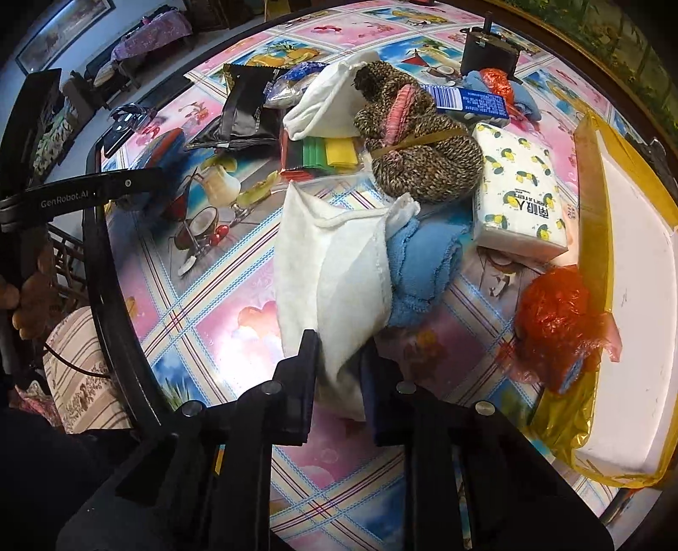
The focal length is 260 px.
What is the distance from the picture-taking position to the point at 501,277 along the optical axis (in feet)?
0.45

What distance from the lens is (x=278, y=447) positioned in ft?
0.39

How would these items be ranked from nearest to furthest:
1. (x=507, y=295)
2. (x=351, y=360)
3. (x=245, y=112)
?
(x=351, y=360), (x=507, y=295), (x=245, y=112)

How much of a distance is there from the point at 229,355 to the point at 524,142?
0.24m

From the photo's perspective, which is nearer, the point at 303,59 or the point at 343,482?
the point at 343,482

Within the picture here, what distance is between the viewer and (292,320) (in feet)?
0.41

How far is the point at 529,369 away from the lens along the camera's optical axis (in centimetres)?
11.8

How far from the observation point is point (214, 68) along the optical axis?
0.813 feet

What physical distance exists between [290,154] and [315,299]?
0.332ft

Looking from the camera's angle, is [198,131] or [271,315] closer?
[271,315]

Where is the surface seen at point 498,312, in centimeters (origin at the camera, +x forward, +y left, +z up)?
(13.2, -9.6, -2.1)

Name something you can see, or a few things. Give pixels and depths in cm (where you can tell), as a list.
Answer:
- blue towel (424,271): 10.8 cm
- white tray (636,296)
- crumpled orange plastic bag (559,321)
- white cloth bag (335,271)

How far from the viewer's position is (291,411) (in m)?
0.07

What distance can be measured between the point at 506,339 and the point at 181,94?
0.43 metres

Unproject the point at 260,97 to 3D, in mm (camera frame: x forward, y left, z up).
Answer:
(165, 59, 142)

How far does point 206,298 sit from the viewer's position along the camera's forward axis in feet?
0.49

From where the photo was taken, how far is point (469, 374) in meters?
0.12

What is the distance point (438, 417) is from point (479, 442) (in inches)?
0.58
